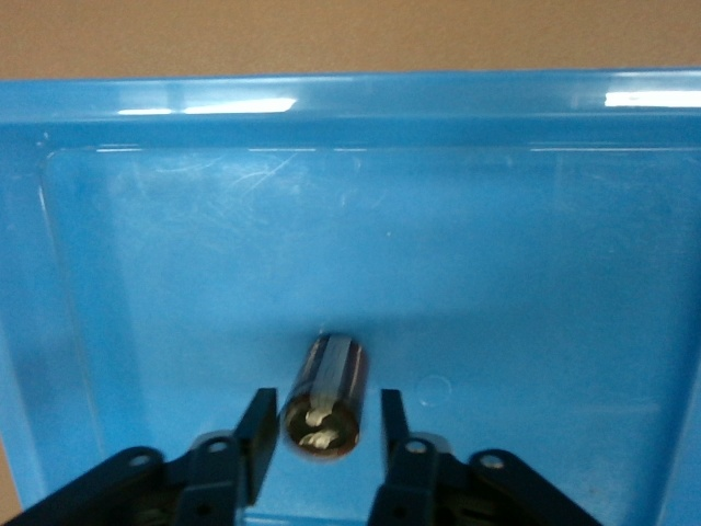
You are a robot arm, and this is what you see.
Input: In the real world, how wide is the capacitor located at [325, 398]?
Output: Approximately 2.6 centimetres.
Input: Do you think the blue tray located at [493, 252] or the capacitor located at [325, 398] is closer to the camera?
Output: Going with the capacitor.
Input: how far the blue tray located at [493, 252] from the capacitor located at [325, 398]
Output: Roughly 8.9 centimetres.
